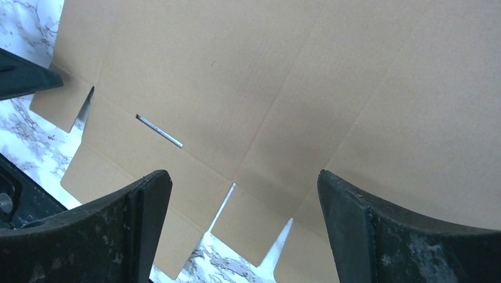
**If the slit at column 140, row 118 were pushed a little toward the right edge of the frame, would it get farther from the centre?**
no

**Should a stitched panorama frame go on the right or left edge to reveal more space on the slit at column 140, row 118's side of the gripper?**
left

